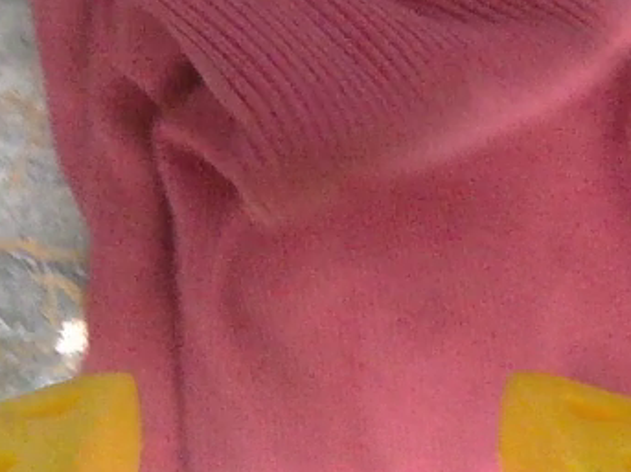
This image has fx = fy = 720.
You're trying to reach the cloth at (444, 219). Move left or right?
right
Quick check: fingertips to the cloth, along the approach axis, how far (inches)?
roughly 1.9 inches
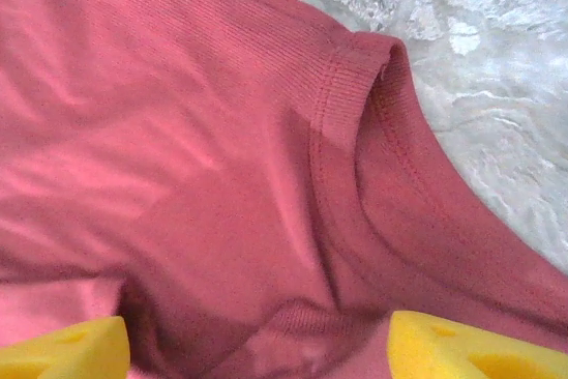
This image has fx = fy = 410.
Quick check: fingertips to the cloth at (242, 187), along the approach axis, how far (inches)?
roughly 4.4 inches
